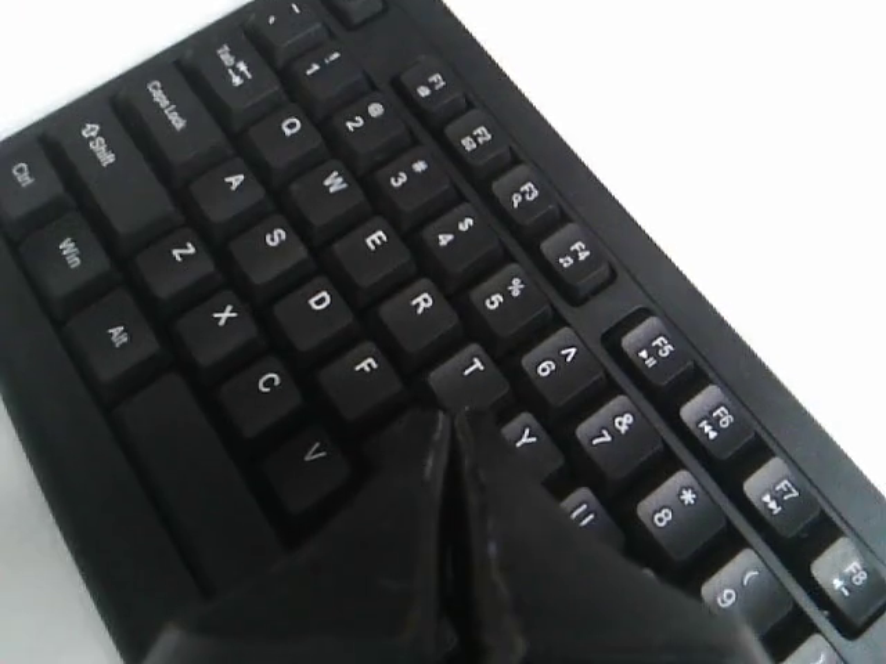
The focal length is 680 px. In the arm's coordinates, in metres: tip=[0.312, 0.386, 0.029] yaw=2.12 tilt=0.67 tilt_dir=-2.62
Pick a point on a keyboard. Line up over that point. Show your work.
Keyboard: at (306, 228)
Where the gripper would land: (444, 501)
Gap right in the image ≈ -0.032 m
Gap up in the image ≈ 0.061 m
Image right, in the arm's axes = (cos(yaw), sin(yaw)) = (cos(2.12), sin(2.12)) = (-0.522, 0.853)
Image up, in the arm's axes = (-sin(yaw), cos(yaw)) = (-0.853, -0.522)
Move = gap right × image right + gap up × image up = -0.032 × (-0.522, 0.853) + 0.061 × (-0.853, -0.522) = (-0.035, -0.059) m
New position = tip + move = (0.312, 0.386) + (-0.035, -0.059) = (0.277, 0.327) m
Distance to move = √((-0.035)² + (-0.059)²) = 0.069 m
Already lined up (within 0.02 m)? 0.069 ≥ 0.02, so no
